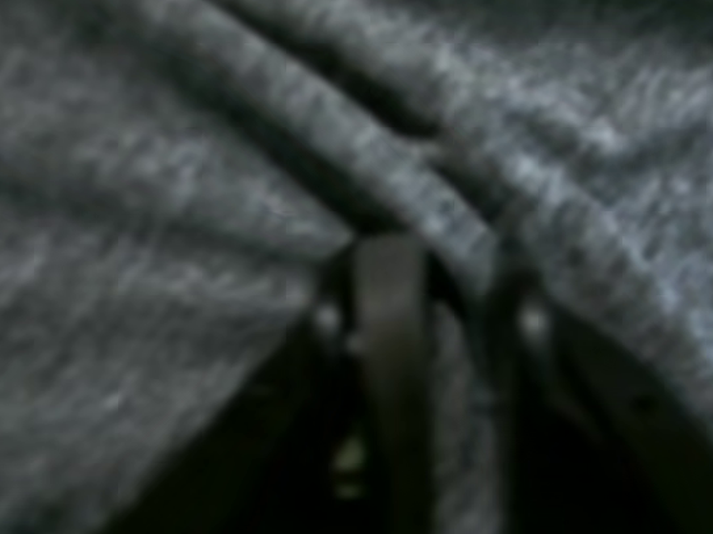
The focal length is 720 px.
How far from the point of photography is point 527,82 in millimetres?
118

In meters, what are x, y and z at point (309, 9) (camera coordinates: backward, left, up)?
(-0.117, 0.006, 0.039)

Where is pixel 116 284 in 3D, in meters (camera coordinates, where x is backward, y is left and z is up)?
(-0.111, 0.034, -0.003)

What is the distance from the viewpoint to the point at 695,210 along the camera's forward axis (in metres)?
0.115

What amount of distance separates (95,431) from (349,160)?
2.08 inches

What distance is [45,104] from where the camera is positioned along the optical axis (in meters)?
0.115

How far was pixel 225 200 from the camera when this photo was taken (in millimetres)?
112

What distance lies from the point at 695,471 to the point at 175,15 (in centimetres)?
9.5

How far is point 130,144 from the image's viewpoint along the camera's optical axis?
11.4 centimetres

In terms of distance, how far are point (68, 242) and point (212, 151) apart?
0.025 meters

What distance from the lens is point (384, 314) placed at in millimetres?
98

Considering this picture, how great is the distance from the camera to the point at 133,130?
11.4 centimetres

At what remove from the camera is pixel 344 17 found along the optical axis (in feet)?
0.383

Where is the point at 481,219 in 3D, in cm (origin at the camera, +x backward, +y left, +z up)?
(-11.1, -1.9, 0.7)

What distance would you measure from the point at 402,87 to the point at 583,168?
1.22 inches

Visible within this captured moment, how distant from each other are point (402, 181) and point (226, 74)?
30mm

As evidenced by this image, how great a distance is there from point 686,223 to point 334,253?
0.190ft

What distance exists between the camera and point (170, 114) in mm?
115
